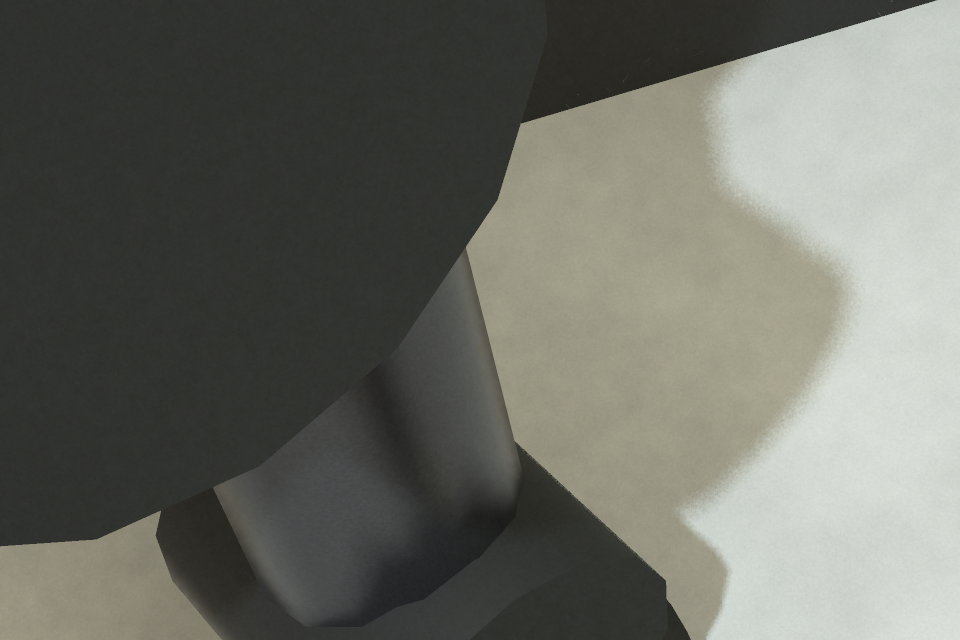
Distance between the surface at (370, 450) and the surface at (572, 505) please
8.4 cm

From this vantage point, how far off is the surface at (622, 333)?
62.8 cm

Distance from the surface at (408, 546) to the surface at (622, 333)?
24.9 cm

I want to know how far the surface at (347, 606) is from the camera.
40.6 cm

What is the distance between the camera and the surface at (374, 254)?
19.1 cm

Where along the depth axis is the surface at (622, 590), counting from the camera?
43.0 cm

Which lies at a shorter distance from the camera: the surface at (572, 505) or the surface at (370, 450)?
The surface at (370, 450)

